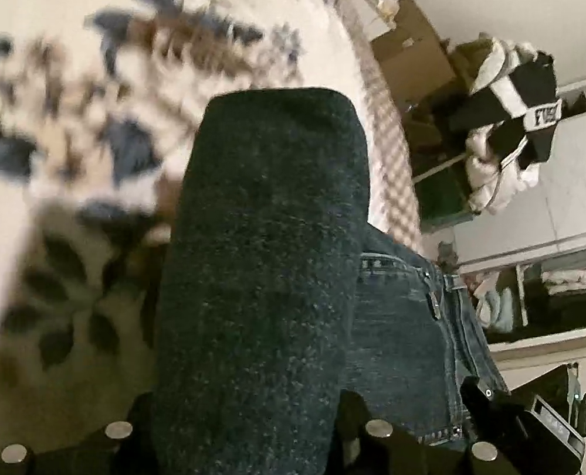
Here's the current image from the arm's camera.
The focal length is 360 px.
Can you tell me which is farther away, point (x=52, y=297) or point (x=338, y=436)?
point (x=52, y=297)

How do point (x=101, y=300) and point (x=243, y=202) compare, which is closer to the camera?
point (x=243, y=202)

Which has the larger distance to the camera, point (x=344, y=303) or point (x=351, y=16)?
point (x=351, y=16)

How far is point (x=327, y=332) from where the picture was taken, in millimeters? Digits only.
82

Checking: how far is point (x=52, y=297) from point (x=327, y=332), in millimeters? Digits only.
153

how far apart point (x=351, y=16) and point (x=338, y=436)
Measure in millimeters. Digits only.
876

